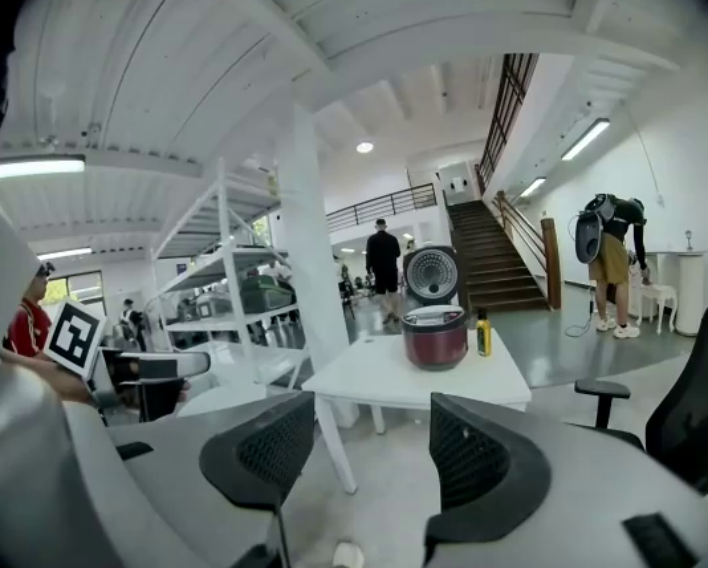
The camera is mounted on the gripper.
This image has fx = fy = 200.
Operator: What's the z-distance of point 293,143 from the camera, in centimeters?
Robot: 129.6 cm
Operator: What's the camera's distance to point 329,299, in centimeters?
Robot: 142.9 cm
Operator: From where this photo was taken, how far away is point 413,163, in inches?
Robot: 229.5 in
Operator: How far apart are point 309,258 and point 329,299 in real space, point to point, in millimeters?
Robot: 325 mm
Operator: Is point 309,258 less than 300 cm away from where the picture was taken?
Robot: Yes
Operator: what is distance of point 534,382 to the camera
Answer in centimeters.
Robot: 104.6 cm
